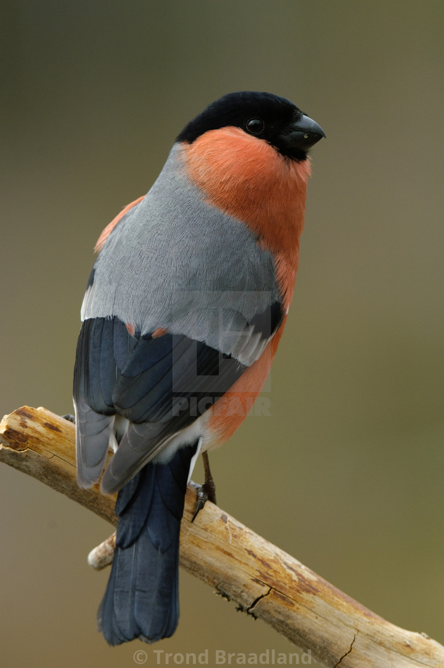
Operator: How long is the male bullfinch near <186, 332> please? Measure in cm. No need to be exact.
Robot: 15 cm.
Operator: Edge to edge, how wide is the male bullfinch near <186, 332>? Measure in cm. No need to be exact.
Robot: 5 cm.
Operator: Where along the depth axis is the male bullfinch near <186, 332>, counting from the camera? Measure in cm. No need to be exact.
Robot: 23 cm.
